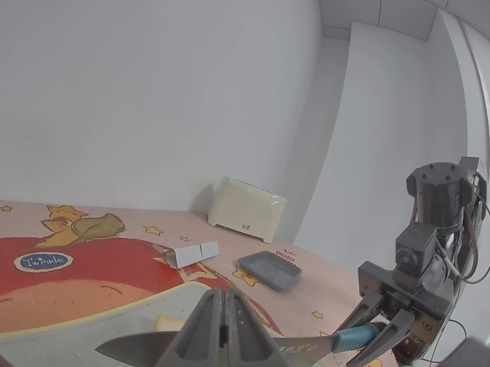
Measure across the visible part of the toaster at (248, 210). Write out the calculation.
Physical span ≈ 23.5 cm
Endpoints: (213, 198), (279, 221)
Span in the image = √((279 - 213)² + (221 - 198)²) = 70 px
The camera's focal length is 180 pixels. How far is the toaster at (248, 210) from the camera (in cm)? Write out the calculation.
Depth = focal length × physical span / span in the image = 180 × 23.5 / 70 = 60.4 cm
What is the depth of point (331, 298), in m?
0.32
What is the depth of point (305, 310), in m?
0.25
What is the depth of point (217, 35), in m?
0.42
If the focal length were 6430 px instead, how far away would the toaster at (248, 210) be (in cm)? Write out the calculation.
Depth = focal length × physical span / span in the image = 6430 × 23.5 / 70 = 2158.6 cm
